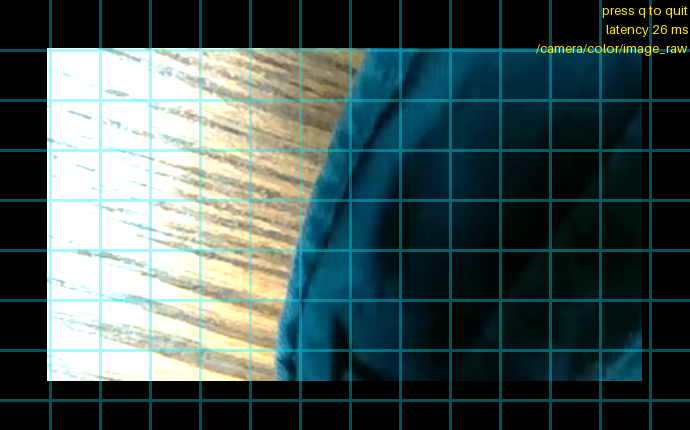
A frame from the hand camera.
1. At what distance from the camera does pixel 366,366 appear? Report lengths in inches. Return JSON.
{"value_in": 3.3}
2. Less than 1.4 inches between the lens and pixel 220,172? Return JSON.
{"value": false}
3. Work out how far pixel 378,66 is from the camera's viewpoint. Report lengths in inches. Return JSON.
{"value_in": 2.7}
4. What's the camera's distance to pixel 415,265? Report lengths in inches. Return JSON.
{"value_in": 3.2}
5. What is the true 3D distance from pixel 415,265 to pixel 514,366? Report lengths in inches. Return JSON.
{"value_in": 0.8}
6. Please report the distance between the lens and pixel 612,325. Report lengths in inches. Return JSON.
{"value_in": 3.2}
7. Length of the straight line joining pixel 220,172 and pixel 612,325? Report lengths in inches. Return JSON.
{"value_in": 2.1}
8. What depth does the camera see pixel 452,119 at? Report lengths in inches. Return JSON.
{"value_in": 2.9}
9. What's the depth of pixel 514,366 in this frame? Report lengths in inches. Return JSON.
{"value_in": 3.3}
